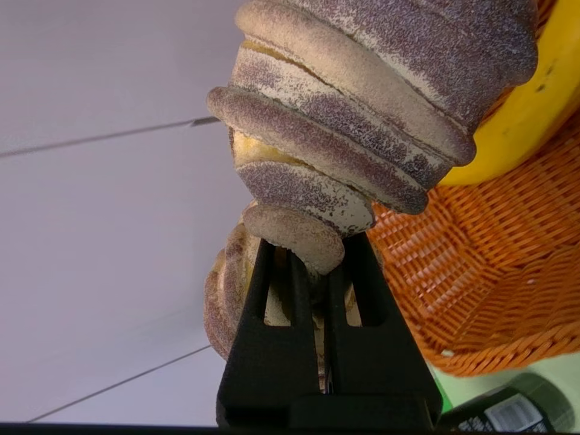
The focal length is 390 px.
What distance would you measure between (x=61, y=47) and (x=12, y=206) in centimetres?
16.2

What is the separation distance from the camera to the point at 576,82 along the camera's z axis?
0.655 feet

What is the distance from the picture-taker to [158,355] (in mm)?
757

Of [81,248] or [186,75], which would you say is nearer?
[186,75]

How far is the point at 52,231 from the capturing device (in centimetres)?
40.5

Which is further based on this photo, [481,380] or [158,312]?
[158,312]

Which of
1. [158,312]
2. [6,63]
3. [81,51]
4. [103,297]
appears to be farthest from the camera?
[158,312]

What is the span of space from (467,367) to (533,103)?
0.161 metres

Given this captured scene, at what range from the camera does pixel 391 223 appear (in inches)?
12.80

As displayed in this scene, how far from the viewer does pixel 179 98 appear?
0.391 m

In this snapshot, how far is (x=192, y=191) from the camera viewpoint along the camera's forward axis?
1.584ft

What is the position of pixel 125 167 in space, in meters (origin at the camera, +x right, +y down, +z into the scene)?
(-0.172, -0.053, 0.402)

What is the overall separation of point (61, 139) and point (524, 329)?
38.4cm

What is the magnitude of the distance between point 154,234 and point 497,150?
40.3cm

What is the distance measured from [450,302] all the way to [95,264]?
40.4cm

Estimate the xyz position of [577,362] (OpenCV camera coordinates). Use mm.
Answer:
(203, 103, 283)

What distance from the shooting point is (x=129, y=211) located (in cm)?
44.7

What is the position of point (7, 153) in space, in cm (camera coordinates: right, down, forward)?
(-24.8, -5.6, 33.0)

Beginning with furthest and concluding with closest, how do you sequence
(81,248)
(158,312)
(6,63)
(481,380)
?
1. (158,312)
2. (81,248)
3. (481,380)
4. (6,63)

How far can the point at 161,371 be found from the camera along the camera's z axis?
0.883 m

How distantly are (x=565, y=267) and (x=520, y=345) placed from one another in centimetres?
6.1

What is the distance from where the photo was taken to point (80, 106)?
33.9 centimetres
